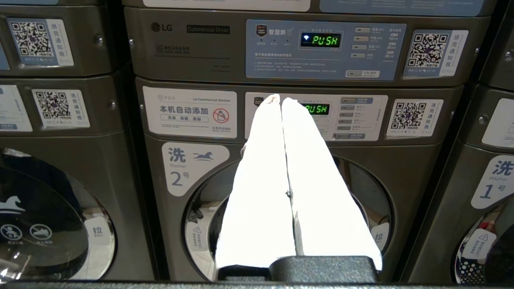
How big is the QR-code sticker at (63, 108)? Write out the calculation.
Actual size ≈ 9.6 cm
Edge pixels: (37, 108), (85, 108)
Apparent size = 85 - 37 = 48 px
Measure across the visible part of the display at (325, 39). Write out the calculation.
Actual size ≈ 7.1 cm
Edge pixels: (301, 39), (341, 40)
Apparent size = sqrt((341 - 301)^2 + (40 - 39)^2) = 40 px
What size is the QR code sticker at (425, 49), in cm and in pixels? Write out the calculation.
Actual size ≈ 6.4 cm
Edge pixels: (410, 49), (444, 51)
Apparent size = sqrt((444 - 410)^2 + (51 - 49)^2) = 34 px
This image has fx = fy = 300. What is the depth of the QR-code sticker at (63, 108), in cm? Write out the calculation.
Depth = focal length * actual size / apparent size = 300 * 9.6 / 48 = 60.0 cm
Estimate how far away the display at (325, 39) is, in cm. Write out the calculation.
Depth = focal length * actual size / apparent size = 300 * 7.1 / 40 = 53.2 cm
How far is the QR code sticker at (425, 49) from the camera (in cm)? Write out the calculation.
Depth = focal length * actual size / apparent size = 300 * 6.4 / 34 = 56.5 cm
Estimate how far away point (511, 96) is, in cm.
58.4
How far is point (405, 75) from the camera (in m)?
0.574
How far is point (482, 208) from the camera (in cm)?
70.6
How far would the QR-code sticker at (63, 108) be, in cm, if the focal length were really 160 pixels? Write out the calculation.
Depth = focal length * actual size / apparent size = 160 * 9.6 / 48 = 32.0 cm
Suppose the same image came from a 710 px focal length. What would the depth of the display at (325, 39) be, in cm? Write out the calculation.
Depth = focal length * actual size / apparent size = 710 * 7.1 / 40 = 126.0 cm
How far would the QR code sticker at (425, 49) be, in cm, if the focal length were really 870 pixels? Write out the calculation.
Depth = focal length * actual size / apparent size = 870 * 6.4 / 34 = 163.8 cm
